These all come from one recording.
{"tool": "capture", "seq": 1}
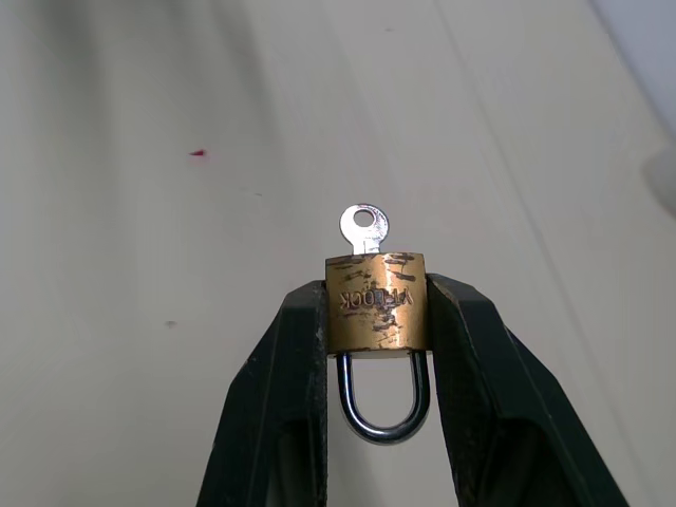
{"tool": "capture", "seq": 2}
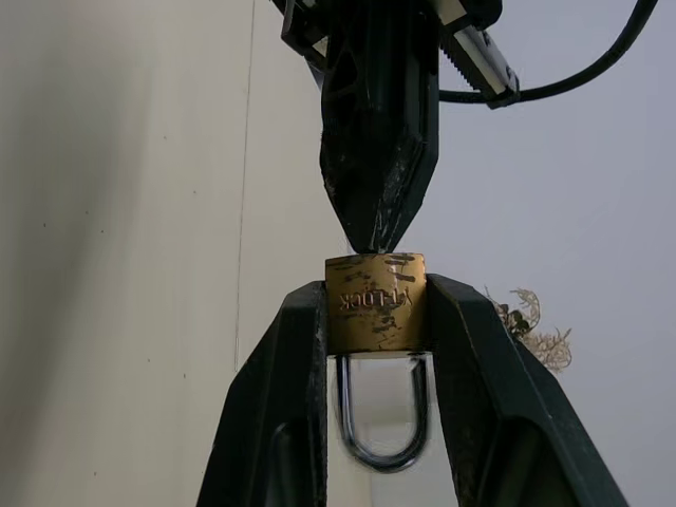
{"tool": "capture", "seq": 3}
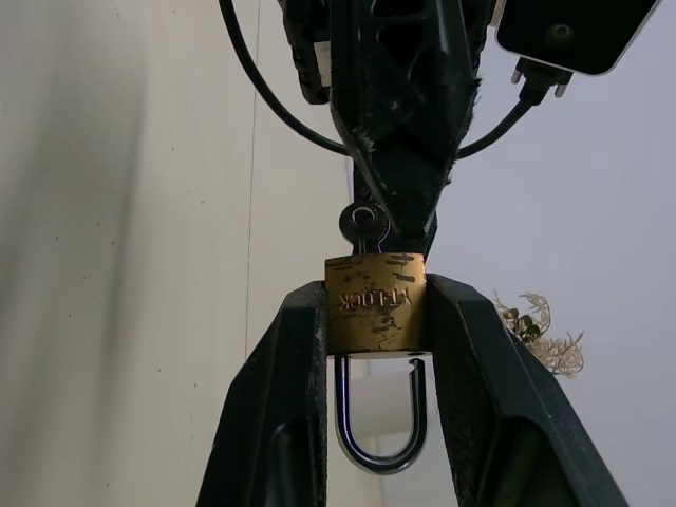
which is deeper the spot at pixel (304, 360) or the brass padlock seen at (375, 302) brass padlock seen at (375, 302)
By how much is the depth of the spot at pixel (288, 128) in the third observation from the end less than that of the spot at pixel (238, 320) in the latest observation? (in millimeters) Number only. 46
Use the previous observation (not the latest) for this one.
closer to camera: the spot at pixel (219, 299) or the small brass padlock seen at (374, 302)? small brass padlock seen at (374, 302)
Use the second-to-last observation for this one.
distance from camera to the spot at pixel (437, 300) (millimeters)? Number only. 89
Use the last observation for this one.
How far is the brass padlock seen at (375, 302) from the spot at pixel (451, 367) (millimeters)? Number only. 22
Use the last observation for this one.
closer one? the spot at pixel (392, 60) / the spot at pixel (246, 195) spot at pixel (392, 60)
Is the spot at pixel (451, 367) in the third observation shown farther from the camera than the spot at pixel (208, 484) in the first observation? Yep.
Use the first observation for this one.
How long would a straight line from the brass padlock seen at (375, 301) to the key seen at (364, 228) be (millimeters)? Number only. 24
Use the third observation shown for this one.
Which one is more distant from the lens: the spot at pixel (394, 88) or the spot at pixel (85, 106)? spot at pixel (85, 106)
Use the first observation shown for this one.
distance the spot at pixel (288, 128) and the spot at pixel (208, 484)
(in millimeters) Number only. 210
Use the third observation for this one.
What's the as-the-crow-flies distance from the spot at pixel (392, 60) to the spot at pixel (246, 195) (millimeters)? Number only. 276
